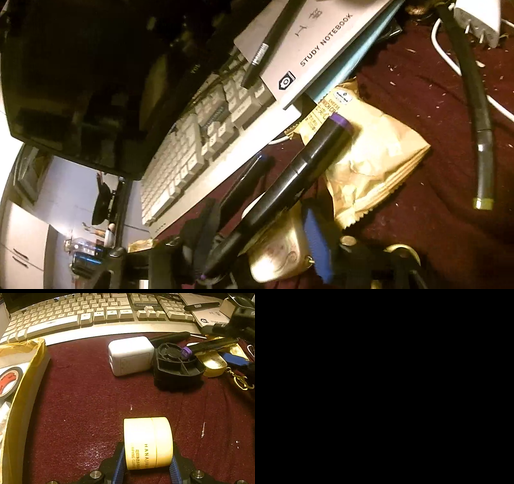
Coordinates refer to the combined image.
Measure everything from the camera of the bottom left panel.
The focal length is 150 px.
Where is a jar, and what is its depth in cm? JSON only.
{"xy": [147, 443], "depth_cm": 10.3}
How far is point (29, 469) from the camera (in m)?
0.10
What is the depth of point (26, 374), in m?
0.11
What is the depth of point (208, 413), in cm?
15.8
